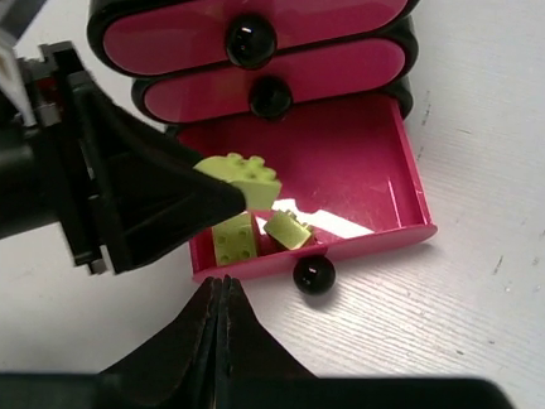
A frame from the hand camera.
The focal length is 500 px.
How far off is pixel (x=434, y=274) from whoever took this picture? I'd estimate 36 centimetres.
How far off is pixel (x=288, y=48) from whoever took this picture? I'd estimate 31 centimetres.
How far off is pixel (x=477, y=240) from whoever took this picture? I'd estimate 37 centimetres.
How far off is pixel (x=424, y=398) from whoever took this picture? I'd estimate 3 centimetres.
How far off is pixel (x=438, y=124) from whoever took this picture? I'd estimate 41 centimetres.
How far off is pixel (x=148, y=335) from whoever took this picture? I'd estimate 38 centimetres.
